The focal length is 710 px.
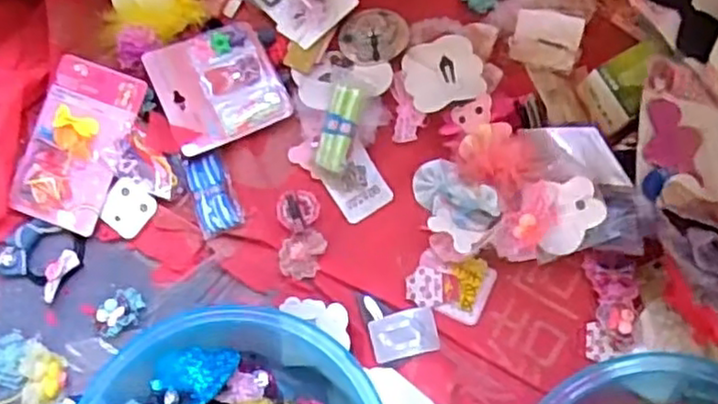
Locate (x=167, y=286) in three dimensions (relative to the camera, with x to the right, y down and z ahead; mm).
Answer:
(-161, 72, 594)

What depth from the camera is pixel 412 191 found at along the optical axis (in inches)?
23.79

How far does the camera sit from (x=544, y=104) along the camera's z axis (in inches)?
22.79

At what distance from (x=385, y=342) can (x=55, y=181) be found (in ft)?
0.986

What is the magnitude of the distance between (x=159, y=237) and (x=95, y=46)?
0.577ft

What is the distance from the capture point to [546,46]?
606mm

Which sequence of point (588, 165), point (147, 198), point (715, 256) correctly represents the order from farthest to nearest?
point (147, 198)
point (588, 165)
point (715, 256)

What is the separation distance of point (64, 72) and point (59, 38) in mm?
33

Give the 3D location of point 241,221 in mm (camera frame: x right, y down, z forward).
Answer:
(-97, 16, 585)

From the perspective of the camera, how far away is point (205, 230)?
0.586 m

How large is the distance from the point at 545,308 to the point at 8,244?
0.449 meters

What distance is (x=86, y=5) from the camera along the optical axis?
0.611 meters

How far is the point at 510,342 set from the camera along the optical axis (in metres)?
0.577

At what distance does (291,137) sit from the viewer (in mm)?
614

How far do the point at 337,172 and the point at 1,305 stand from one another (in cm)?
30.1

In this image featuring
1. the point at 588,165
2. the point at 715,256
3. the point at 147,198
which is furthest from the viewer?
the point at 147,198

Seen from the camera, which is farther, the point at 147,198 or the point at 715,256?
the point at 147,198

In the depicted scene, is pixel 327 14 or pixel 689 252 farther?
pixel 327 14

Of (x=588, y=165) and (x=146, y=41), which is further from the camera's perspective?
(x=146, y=41)

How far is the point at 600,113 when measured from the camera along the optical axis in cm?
59.8

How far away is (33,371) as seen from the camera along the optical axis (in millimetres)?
548

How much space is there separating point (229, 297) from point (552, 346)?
26.9 cm

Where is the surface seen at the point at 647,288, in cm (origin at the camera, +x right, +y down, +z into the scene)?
(23.8, 7.2, 58.2)
